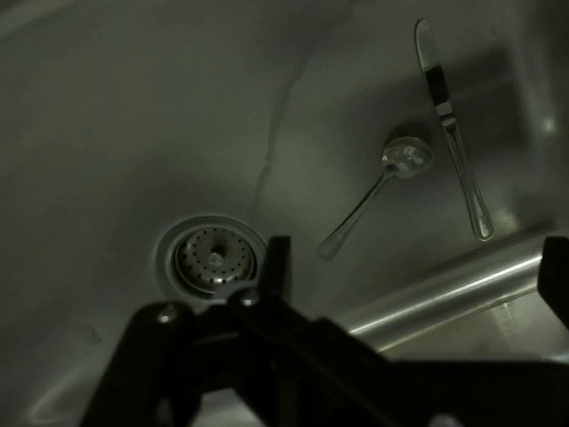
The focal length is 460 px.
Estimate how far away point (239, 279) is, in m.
0.46
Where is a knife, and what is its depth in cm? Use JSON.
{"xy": [425, 41], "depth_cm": 37.1}
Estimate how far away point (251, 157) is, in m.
0.40
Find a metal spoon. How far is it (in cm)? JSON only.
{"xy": [406, 152], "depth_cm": 39.6}
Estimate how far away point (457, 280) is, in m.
0.45
